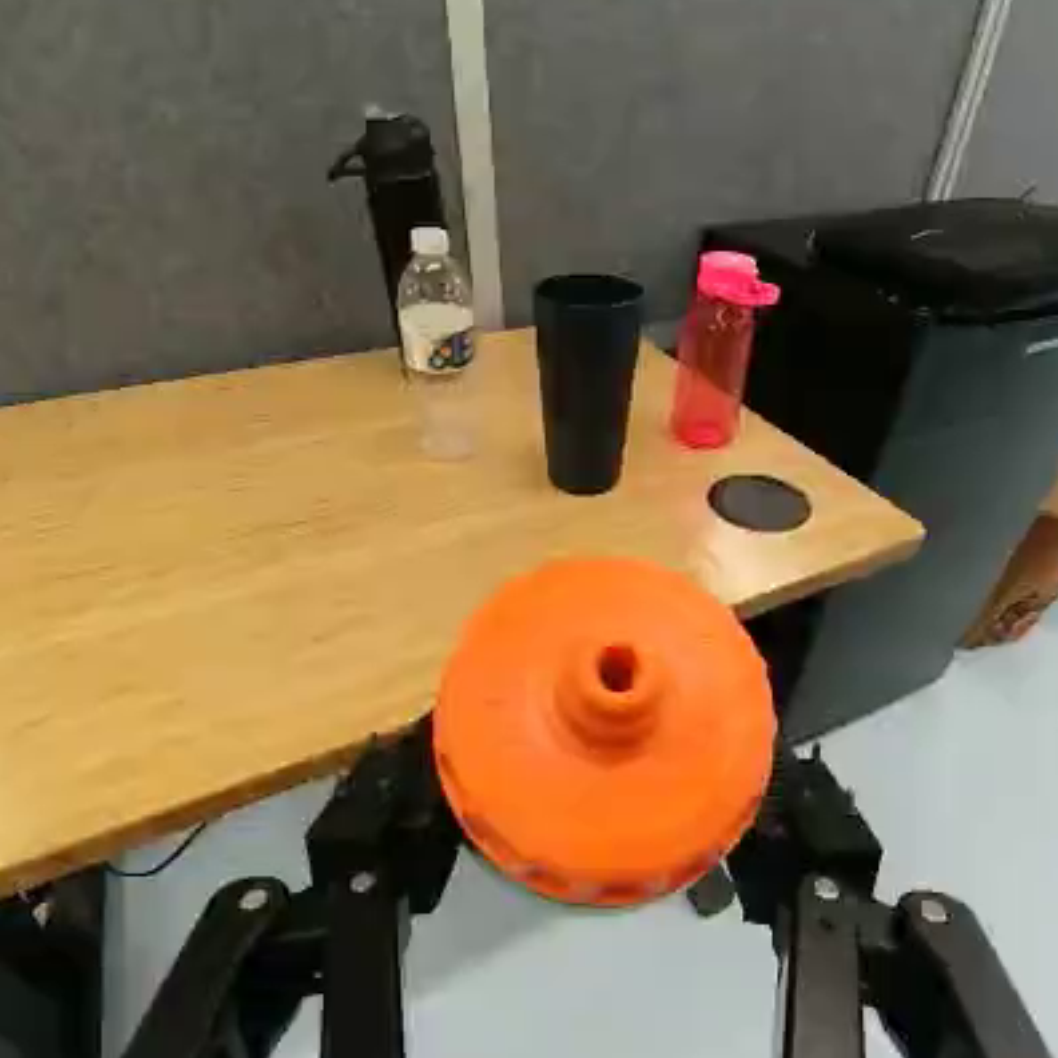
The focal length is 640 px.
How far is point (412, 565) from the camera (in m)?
0.509
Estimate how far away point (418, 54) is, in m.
0.672
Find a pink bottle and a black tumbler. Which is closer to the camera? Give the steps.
Pink bottle: at (717, 348), depth ≈ 57.5 cm
Black tumbler: at (591, 380), depth ≈ 49.8 cm
Compare the depths: 49.8 < 57.5
Closer: black tumbler
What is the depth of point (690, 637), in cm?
12.0
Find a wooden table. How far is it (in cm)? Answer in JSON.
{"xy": [65, 613], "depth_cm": 45.5}
